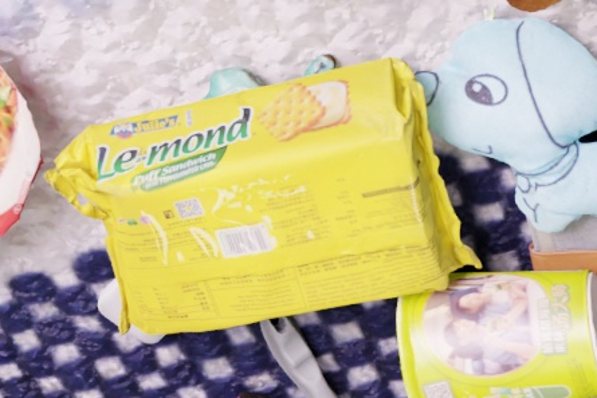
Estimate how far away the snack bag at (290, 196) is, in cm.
77.5
